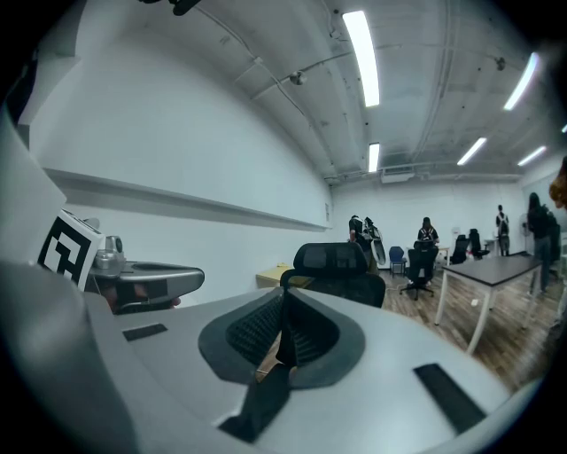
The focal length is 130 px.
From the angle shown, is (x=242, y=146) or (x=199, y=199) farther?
(x=242, y=146)

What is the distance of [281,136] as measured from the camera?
6.554ft

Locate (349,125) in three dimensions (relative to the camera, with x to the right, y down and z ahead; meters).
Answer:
(1.248, -1.918, 2.061)

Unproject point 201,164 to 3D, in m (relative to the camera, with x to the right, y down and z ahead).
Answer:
(-0.673, -0.494, 0.928)

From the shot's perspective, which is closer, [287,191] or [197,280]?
[197,280]

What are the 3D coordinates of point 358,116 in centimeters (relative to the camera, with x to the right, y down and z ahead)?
(129.4, -190.6, 177.5)

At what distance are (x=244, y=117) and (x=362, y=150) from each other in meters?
2.708

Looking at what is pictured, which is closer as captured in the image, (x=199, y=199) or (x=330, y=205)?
(x=199, y=199)

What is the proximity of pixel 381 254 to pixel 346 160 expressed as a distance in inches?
102.21

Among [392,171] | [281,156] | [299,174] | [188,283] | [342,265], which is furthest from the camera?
[392,171]

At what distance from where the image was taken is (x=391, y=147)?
8.364 feet

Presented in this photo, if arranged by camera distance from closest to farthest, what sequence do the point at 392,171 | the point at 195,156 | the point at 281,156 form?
the point at 195,156, the point at 281,156, the point at 392,171

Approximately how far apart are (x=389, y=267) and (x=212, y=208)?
477.3cm

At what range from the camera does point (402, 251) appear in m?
2.958

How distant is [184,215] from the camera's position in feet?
3.026

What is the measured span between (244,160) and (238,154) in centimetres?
8.3

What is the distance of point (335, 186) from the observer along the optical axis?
4465 mm

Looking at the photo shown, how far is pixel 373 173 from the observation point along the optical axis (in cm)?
350.9

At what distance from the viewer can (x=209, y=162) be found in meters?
0.989

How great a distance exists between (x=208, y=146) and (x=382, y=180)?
4.390 meters

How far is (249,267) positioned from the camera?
1458mm

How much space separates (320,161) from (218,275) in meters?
3.277

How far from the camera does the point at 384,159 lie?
9.912 feet
